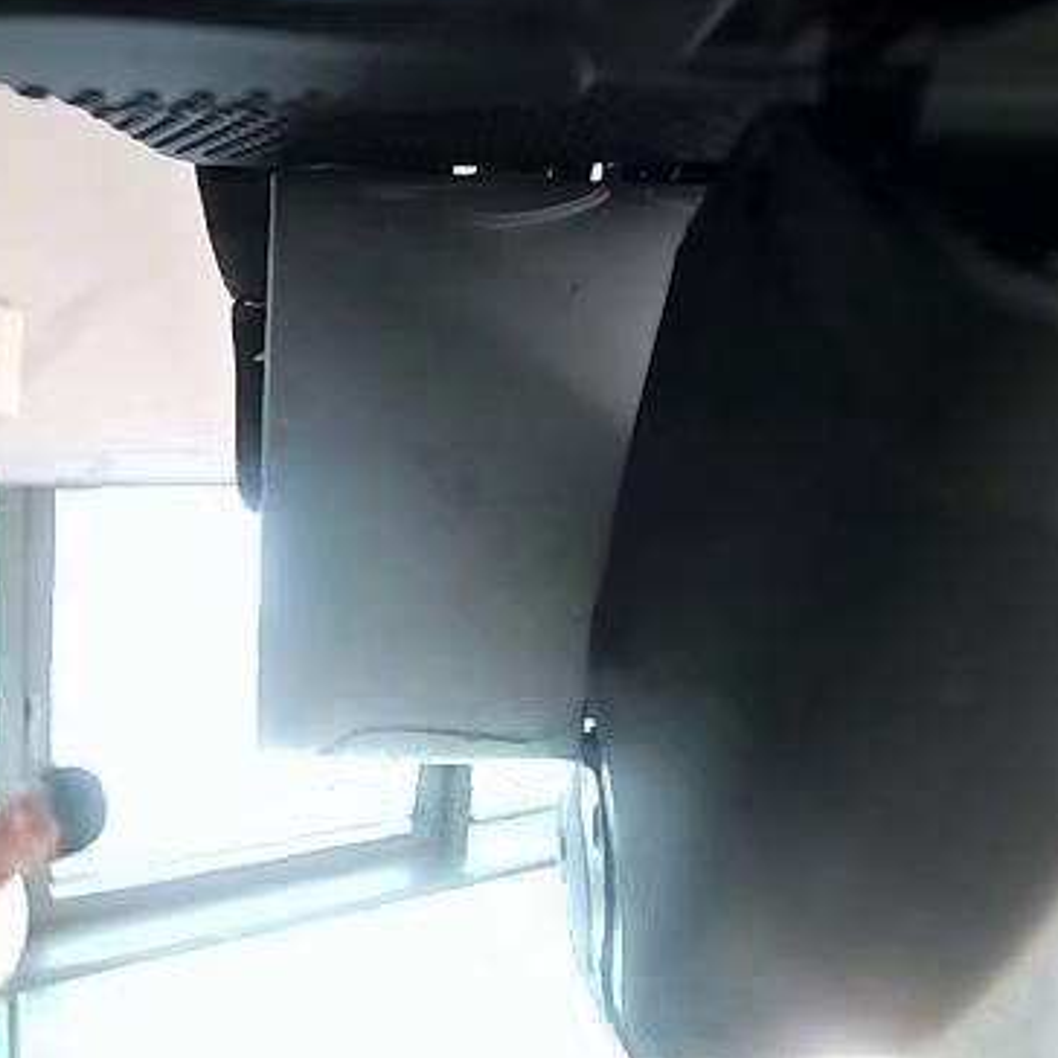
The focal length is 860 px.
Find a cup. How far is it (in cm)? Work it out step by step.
Pixel: (440, 460)
Opposite edges: (453, 755), (483, 177)
Span in the image = √((483 - 453)² + (755 - 177)²) = 579 px
Real span ≈ 5.9 cm
Distance = focal length × real span / span in the image = 860 × 5.9 / 579 = 8.8 cm
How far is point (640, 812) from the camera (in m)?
0.069
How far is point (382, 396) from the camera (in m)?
0.084
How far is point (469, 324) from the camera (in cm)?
8.1
